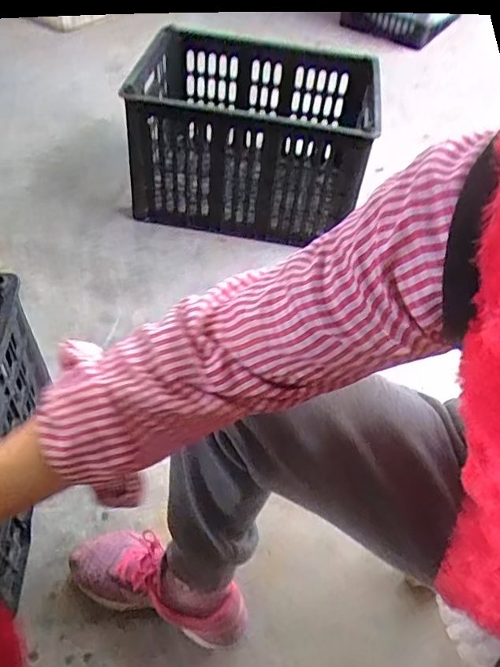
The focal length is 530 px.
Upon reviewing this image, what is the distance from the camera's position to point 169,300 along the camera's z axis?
108.5 centimetres

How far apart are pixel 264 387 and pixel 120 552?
467 millimetres

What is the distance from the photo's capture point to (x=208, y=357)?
0.322 m

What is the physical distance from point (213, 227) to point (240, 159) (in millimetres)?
157

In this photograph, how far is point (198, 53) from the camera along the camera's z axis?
1254 mm

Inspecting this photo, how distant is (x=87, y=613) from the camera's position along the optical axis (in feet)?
2.223

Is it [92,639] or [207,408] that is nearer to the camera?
[207,408]

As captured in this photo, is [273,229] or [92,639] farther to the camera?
[273,229]

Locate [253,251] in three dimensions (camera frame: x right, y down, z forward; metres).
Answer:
(0.008, -0.180, 1.164)

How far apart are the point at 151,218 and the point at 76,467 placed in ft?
2.977

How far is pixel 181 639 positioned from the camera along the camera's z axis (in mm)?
674

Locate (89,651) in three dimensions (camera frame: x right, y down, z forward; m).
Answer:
(-0.199, 0.394, 0.659)

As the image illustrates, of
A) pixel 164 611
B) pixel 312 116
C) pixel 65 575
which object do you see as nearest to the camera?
pixel 164 611

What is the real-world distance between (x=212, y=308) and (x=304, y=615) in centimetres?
55.5

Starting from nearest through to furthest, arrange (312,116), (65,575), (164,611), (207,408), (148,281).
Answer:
(207,408) → (164,611) → (65,575) → (148,281) → (312,116)

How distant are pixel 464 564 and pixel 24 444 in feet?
1.120

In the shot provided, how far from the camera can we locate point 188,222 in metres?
1.181

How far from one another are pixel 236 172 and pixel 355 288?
3.099 feet

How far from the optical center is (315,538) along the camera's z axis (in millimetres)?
779

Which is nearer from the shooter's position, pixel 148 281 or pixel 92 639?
pixel 92 639

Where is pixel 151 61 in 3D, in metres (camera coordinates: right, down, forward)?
(-0.204, -0.561, 1.097)

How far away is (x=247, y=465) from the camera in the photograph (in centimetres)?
46.3

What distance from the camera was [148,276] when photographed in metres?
1.100
